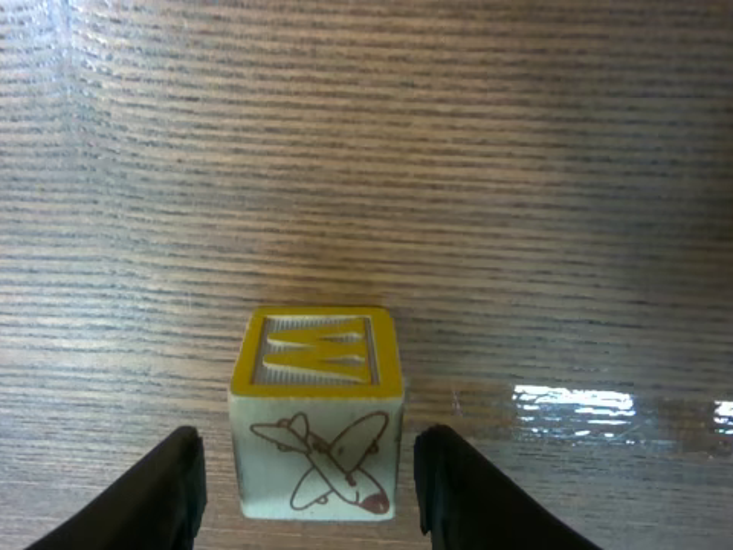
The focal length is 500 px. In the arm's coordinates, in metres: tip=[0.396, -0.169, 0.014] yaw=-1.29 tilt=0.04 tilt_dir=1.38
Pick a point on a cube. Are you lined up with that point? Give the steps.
Cube: pixel (318, 388)
Spot straight below the gripper: (311, 451)
Offset right in the picture ≈ 0.001 m
Offset up in the picture ≈ 0.018 m
Picture right, in the arm's axes = (cos(yaw), sin(yaw)) = (cos(-1.29), sin(-1.29)) = (0.277, -0.961)
Picture up, in the arm's axes = (-sin(yaw), cos(yaw)) = (0.961, 0.277)
Move = offset right · picture right + offset up · picture up = 0.001 · (0.277, -0.961) + 0.018 · (0.961, 0.277) = (0.018, 0.004) m
Goal = tip + move = (0.396, -0.169) + (0.018, 0.004) = (0.414, -0.165) m
Distance to move = √(0.018² + 0.004²) = 0.018 m
Lined up (within 0.02 m)? 0.018 < 0.02, so yes
